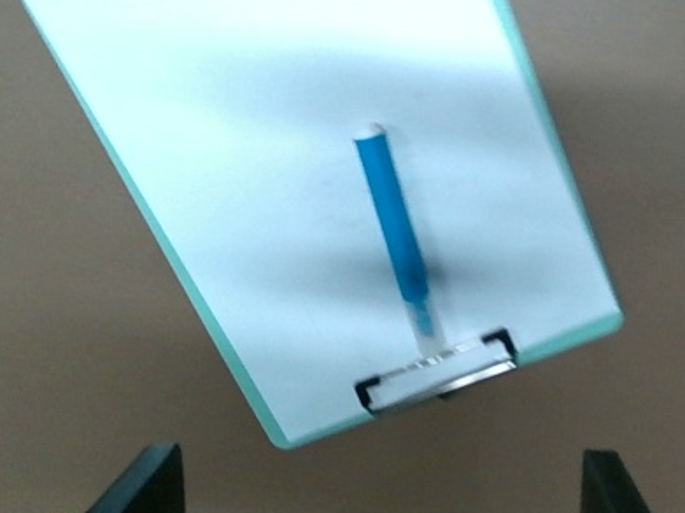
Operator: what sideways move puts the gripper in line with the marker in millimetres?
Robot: Left: 19 mm
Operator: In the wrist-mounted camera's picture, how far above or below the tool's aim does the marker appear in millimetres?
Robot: Up: 76 mm
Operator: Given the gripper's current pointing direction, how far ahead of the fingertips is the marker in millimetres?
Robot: 192 mm
